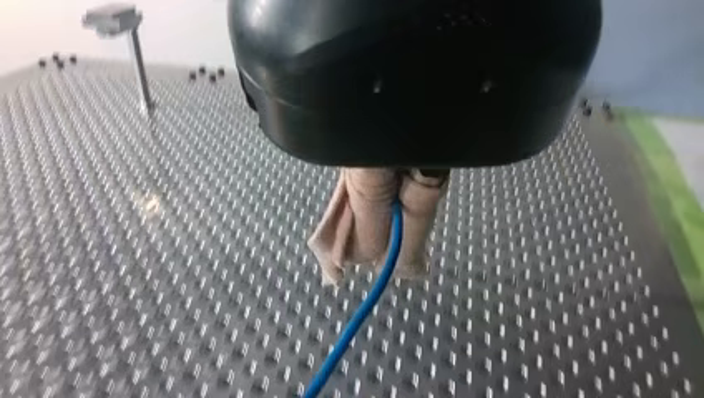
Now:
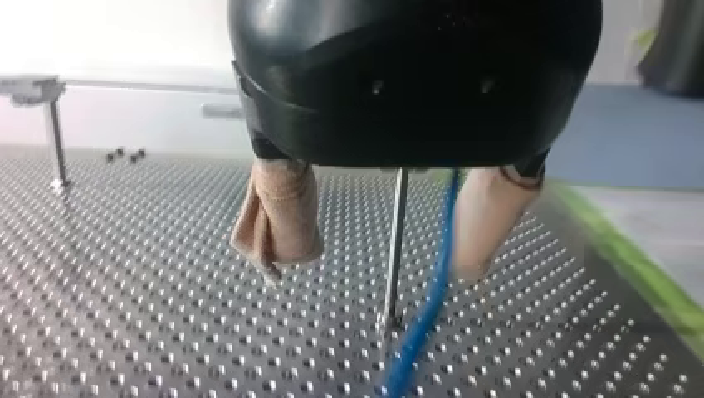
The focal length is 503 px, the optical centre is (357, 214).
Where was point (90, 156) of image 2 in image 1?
[173, 75]
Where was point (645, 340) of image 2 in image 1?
[653, 311]
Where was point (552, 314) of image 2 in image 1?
[564, 273]
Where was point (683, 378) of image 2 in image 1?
[674, 357]
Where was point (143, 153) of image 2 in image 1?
[222, 72]
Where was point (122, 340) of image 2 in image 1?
[171, 264]
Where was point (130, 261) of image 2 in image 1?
[190, 189]
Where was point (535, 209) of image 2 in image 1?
[595, 150]
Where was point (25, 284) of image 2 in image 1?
[105, 206]
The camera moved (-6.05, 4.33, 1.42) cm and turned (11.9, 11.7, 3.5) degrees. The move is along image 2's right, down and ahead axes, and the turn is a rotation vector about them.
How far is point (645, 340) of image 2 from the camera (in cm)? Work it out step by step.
In image 1: (653, 311)
Lens distortion: small
Corrected for the turn = (653, 311) rotated by (-11.9, -11.7, -3.5) degrees = (548, 396)
Parallax in x = 548 - 645 = -97 px
Pixels from centre = 548 - 357 = 191 px
Depth = (focal length * move right - pixels from centre * move ahead) / parallax = (503 * (-6.05) - 191 * 1.42) / (-97) = (-3043.15 - 271.22) / (-97) = -3314.37 / (-97) = 34.2 cm
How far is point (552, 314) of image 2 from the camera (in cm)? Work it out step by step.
In image 1: (564, 273)
Lens distortion: small
Corrected for the turn = (564, 273) rotated by (-11.9, -11.7, -3.5) degrees = (464, 367)
Parallax in x = 464 - 552 = -88 px
Pixels from centre = 464 - 357 = 107 px
Depth = (focal length * move right - pixels from centre * move ahead) / parallax = (503 * (-6.05) - 107 * 1.42) / (-88) = (-3043.15 - 151.94) / (-88) = -3195.09 / (-88) = 36.3 cm
